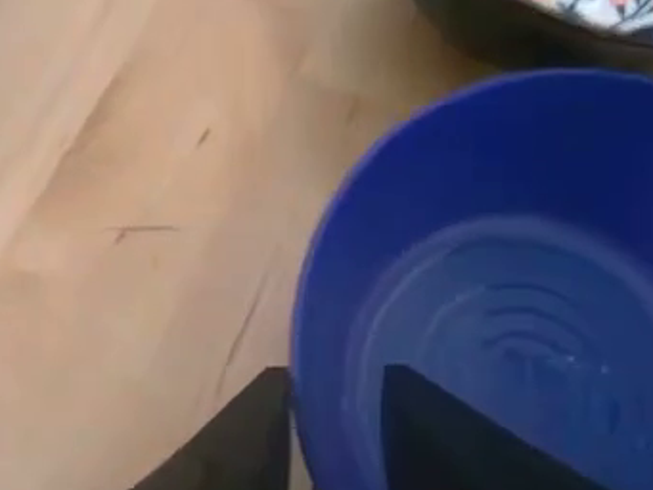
- deeper object, the spot at 148,140 vs the spot at 368,479: spot at 148,140
- the spot at 184,454 depth from viewpoint (mm): 68
- the spot at 305,184 camera depth (mm): 167
- the spot at 368,479 distance from the spot at 305,184 (mm): 76
- the spot at 180,387 z-depth (mm): 143
- dist the spot at 180,387 to the spot at 276,284 (mm): 35
